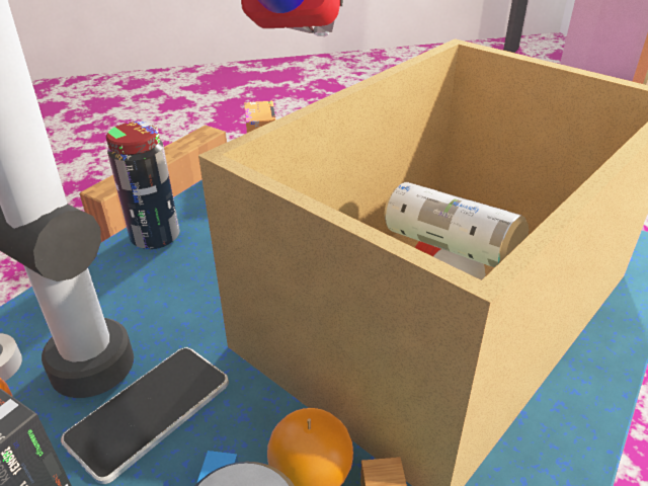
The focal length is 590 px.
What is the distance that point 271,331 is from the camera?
1.703 ft

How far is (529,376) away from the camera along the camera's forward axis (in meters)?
0.496

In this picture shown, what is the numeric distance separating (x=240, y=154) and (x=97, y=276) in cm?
30.7

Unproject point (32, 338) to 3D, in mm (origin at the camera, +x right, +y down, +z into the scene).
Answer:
(-303, 100, 611)

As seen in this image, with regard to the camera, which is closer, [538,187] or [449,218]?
[449,218]

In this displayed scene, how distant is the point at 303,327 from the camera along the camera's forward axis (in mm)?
479

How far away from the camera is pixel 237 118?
2.816 metres

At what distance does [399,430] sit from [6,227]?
0.343 metres

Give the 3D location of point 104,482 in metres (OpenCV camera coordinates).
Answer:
(-0.178, 0.194, 0.477)

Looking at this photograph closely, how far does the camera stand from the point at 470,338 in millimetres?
352

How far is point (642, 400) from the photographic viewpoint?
1.476m

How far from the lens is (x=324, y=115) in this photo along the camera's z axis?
54.6 cm

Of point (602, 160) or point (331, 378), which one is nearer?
point (331, 378)

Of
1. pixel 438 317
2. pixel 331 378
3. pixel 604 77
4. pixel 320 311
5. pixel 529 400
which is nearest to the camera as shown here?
pixel 438 317

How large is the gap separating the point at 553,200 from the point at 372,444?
371 mm

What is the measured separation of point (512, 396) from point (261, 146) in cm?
29.4

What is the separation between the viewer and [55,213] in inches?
17.70
